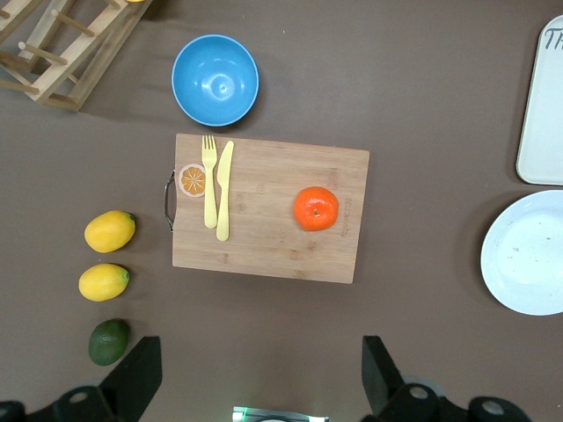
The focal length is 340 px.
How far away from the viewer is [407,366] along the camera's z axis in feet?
2.133

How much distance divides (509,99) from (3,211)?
0.911 meters

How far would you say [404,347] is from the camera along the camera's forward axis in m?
0.644

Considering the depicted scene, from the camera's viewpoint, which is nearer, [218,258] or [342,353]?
[218,258]

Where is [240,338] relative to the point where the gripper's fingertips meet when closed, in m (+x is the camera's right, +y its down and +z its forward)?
(-0.073, 0.173, 0.485)

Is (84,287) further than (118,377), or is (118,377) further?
(84,287)

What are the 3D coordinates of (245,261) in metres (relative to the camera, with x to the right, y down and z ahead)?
(-0.069, 0.084, 0.609)

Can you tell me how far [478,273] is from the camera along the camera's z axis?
2.026ft

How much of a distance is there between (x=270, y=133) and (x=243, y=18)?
0.188 metres

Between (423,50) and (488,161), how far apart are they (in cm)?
21.8

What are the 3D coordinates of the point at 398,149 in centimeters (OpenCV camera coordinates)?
(19.6, -11.3, 58.2)

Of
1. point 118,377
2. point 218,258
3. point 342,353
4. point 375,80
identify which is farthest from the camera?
point 342,353

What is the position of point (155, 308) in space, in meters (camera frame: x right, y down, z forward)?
(-0.245, 0.177, 0.644)

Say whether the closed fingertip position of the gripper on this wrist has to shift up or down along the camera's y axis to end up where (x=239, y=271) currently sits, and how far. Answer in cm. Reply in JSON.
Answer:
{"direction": "down", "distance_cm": 3.9}

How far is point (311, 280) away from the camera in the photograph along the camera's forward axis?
61.2 centimetres

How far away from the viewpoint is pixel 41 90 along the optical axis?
491 mm

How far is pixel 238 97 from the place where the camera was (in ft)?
1.832

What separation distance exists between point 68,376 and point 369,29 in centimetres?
85.5

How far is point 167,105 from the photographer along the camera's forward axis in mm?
579

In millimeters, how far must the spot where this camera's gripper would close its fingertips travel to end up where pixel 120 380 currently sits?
67

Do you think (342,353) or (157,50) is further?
(342,353)

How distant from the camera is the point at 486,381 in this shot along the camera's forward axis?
65.2 cm

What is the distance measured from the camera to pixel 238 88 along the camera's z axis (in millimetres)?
557

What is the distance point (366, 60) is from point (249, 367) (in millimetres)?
597

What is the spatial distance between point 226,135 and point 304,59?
7.16 inches

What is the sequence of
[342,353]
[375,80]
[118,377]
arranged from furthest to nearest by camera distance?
[342,353], [375,80], [118,377]

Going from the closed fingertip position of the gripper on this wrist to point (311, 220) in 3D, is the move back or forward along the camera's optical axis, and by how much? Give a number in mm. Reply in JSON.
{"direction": "forward", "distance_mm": 372}
